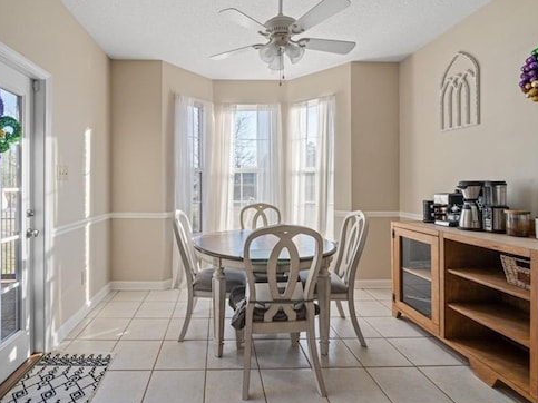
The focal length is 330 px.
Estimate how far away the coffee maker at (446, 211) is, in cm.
268.9
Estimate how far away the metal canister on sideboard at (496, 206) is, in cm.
234.0
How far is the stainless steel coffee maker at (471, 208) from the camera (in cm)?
244.1
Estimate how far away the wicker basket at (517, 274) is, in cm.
197.6
